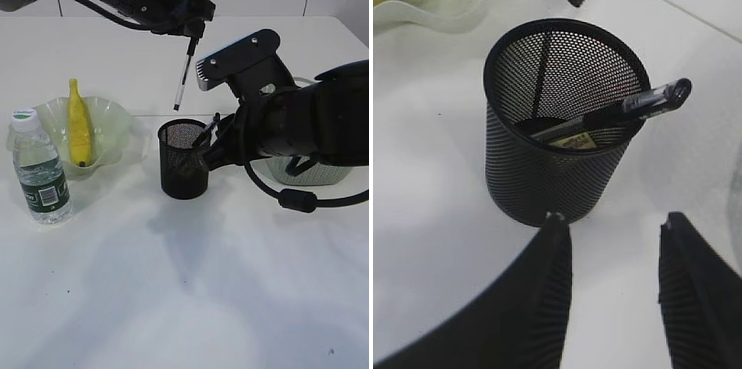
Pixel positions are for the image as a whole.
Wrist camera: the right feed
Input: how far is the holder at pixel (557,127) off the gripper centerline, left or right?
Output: left 1.2 inches
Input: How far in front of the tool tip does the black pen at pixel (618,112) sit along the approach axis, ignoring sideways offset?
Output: 4.1 inches
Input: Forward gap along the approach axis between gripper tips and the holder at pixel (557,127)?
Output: 5.5 inches
